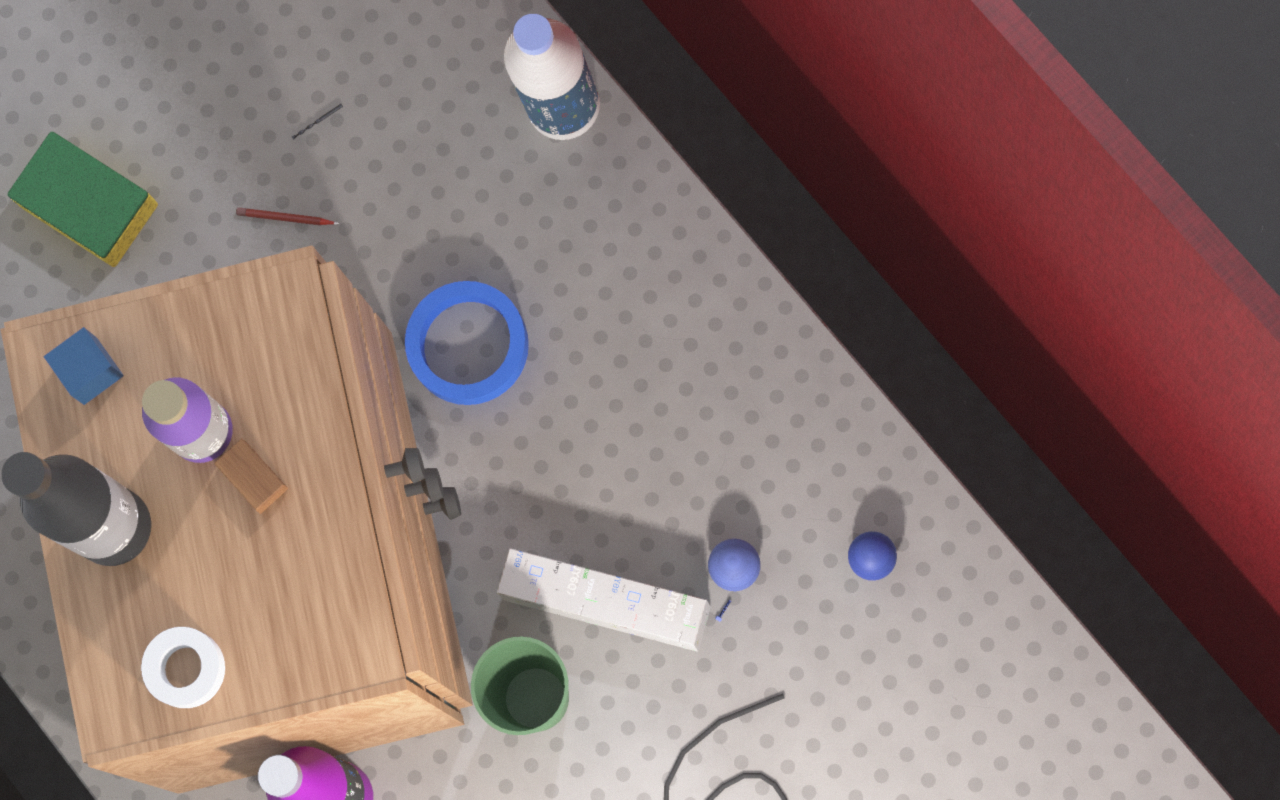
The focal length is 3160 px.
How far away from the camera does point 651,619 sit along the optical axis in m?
2.539

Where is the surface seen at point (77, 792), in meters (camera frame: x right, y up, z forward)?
(-0.576, -0.402, 3.233)

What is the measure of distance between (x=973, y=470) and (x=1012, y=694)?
68.3cm

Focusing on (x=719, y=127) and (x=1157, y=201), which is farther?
(x=719, y=127)

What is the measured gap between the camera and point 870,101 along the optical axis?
2613 mm

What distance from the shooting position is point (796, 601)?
8.455 feet

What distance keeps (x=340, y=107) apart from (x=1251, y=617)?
91.4 centimetres

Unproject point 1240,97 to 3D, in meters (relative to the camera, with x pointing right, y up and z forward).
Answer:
(0.619, 0.312, 3.255)

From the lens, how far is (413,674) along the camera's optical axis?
2.335m

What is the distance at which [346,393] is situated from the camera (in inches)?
93.48

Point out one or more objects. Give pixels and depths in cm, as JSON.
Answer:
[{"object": "bottle", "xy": [186, 419], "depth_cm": 227.1}]

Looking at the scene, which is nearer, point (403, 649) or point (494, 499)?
point (403, 649)

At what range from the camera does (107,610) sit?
2349 millimetres

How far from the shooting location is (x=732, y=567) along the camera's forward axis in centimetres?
254.5

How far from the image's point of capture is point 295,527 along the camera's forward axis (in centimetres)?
234.8

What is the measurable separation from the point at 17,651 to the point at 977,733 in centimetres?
79.8

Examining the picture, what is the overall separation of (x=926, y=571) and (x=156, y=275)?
69.9 centimetres

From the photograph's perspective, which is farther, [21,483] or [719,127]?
[719,127]
